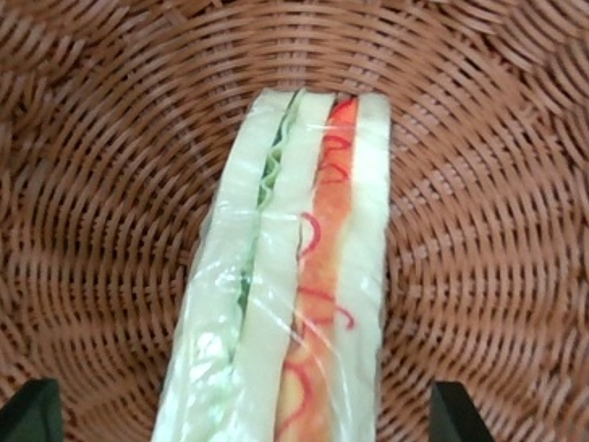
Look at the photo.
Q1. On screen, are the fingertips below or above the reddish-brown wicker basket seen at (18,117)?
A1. below

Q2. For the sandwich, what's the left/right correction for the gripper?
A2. right by 1.1 cm

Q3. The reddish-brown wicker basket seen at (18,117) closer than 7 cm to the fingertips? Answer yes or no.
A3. no

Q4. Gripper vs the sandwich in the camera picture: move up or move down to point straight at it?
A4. up

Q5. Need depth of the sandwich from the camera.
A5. 16.1 cm

